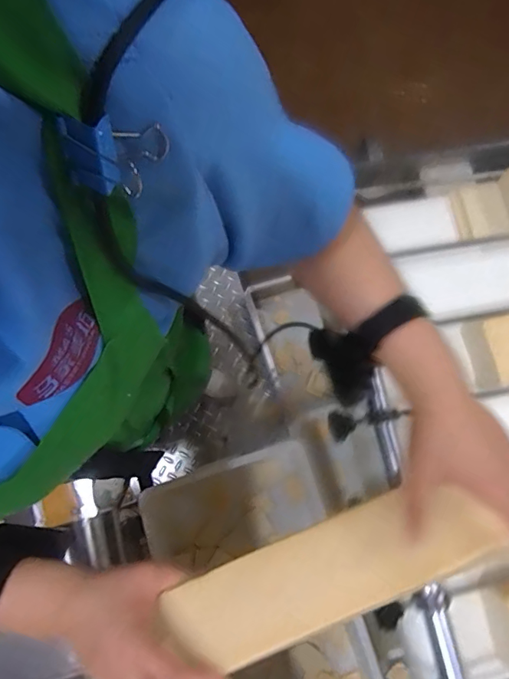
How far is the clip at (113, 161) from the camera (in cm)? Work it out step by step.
Endpoints: (63, 149), (169, 149)
Actual size ≈ 3.8 cm
Size in pixels = 169 - 63 = 106 px
Focal length ≈ 470 px
Distance from the camera = focal length * actual size / size in pixels = 470 * 3.8 / 106 = 16.8 cm
